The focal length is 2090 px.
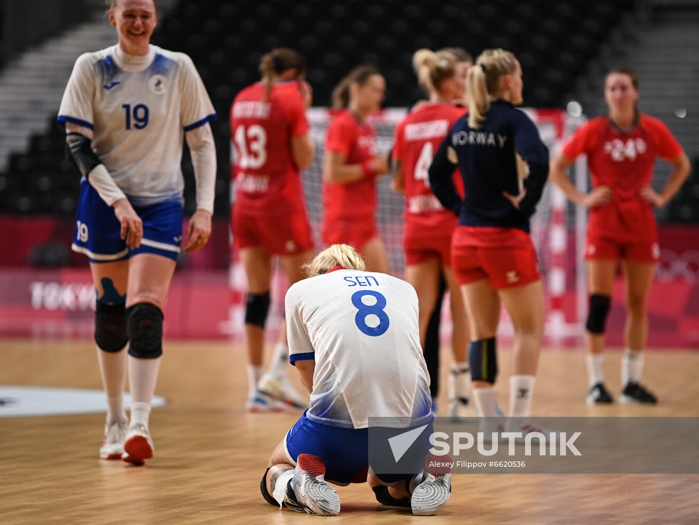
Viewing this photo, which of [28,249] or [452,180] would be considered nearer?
[452,180]

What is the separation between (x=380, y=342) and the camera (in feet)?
22.4

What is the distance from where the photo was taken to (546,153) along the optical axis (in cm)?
963

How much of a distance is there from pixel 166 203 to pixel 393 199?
14.1m

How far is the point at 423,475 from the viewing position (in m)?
6.95

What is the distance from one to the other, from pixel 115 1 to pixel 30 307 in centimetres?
1762

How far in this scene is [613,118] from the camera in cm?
1404

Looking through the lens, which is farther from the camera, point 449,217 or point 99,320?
point 449,217

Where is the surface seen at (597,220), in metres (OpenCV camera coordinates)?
(1.64, -0.28, 13.91)

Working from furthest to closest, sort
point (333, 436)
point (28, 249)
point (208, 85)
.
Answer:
point (208, 85)
point (28, 249)
point (333, 436)

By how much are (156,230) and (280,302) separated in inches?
605

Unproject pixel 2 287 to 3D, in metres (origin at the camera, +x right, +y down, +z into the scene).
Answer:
(-4.35, 0.32, 26.30)

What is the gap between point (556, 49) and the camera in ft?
107

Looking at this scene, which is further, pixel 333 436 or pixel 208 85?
pixel 208 85

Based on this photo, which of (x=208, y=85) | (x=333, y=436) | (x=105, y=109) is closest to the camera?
(x=333, y=436)

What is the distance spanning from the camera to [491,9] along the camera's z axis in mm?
34029

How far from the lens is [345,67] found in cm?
3266

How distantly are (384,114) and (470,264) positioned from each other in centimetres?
1189

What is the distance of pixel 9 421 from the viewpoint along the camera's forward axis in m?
11.2

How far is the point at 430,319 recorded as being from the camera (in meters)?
12.5

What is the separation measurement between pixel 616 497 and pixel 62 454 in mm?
2839

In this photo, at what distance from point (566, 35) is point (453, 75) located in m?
21.5

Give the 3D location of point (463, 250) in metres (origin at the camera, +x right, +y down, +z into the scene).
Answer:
(0.55, -0.06, 10.11)
